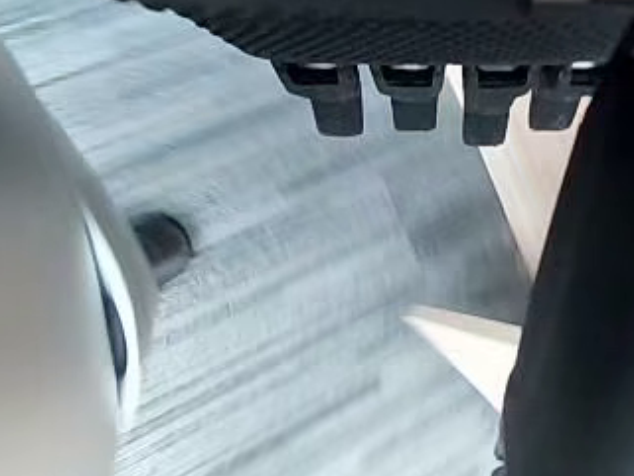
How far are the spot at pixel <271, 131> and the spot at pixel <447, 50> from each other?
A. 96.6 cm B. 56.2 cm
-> B
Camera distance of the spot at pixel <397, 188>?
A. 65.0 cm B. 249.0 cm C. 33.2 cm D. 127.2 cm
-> A
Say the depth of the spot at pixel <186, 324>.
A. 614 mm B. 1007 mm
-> A
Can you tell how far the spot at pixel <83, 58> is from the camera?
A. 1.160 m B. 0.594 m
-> B
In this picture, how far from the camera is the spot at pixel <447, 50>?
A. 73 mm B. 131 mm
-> A
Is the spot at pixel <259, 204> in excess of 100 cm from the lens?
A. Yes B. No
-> B
